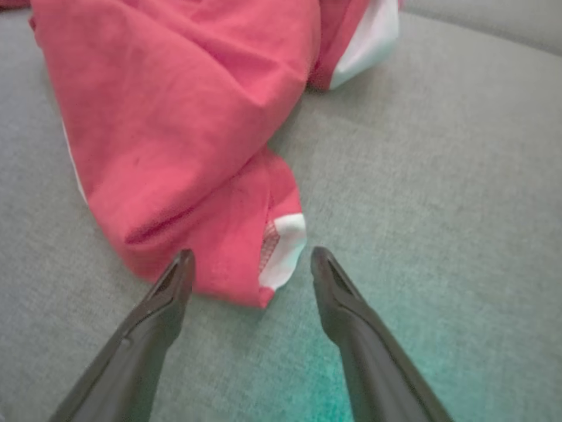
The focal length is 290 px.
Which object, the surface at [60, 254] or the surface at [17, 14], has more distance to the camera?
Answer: The surface at [17, 14].
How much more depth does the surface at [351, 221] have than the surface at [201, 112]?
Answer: 26 millimetres.
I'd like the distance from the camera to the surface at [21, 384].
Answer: 87 millimetres.
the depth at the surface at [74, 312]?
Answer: 100 millimetres.
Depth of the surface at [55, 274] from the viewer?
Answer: 106 millimetres.
